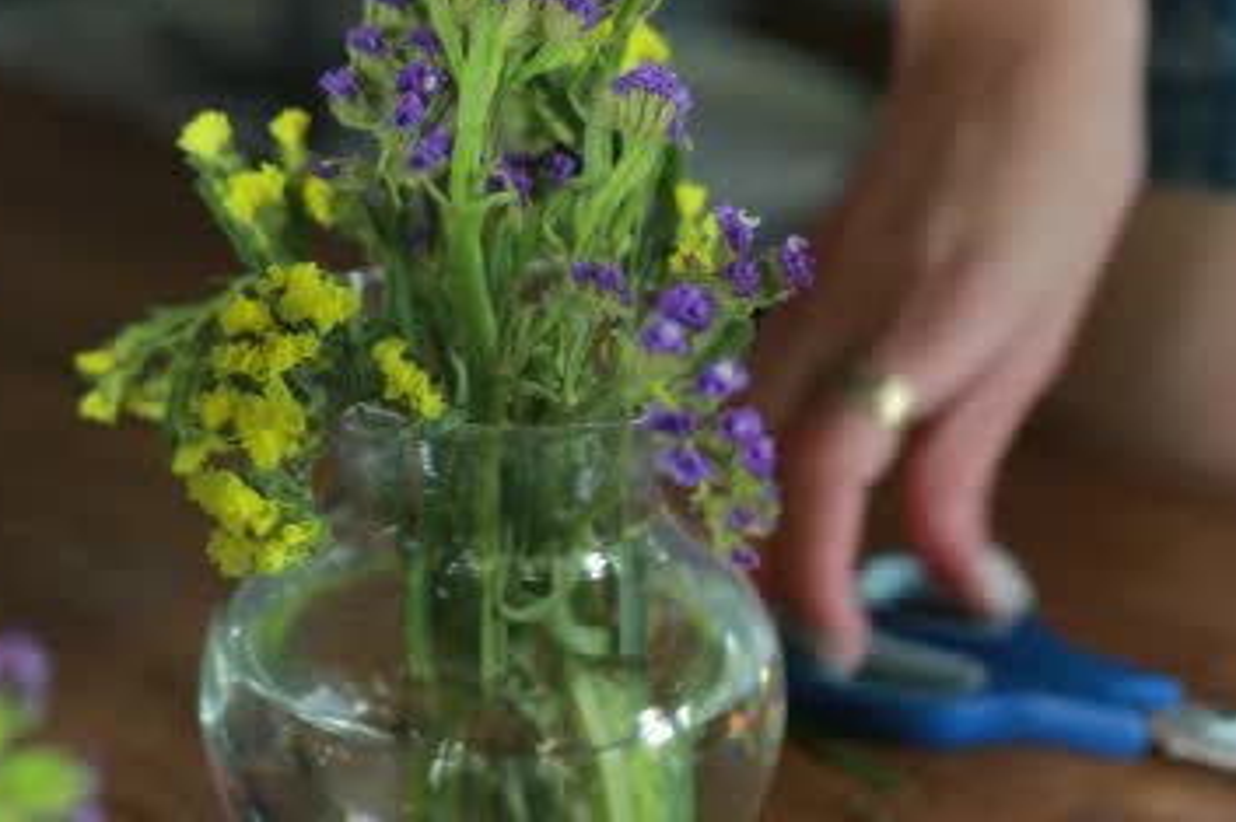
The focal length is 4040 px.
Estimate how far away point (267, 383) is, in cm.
73.6
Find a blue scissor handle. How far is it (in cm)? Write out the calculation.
Position in the image: (975, 680)
Edge pixels: (789, 648), (1174, 704)
Apparent size = sqrt((1174 - 789)^2 + (704 - 648)^2) = 389 px
True size: about 9.0 cm
Distance = focal length * true size / apparent size = 4040 * 9.0 / 389 = 93.5 cm
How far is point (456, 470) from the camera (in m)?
0.761
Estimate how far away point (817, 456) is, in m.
0.962
